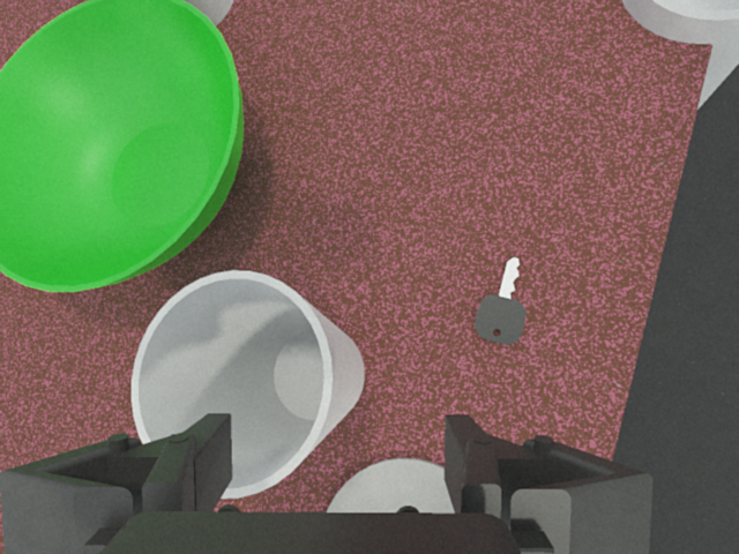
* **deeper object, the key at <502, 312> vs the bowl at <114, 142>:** The bowl.
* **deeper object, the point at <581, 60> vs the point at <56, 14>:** The point at <56, 14>.
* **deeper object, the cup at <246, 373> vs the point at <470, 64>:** The point at <470, 64>.
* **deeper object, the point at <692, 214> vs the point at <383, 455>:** The point at <692, 214>.
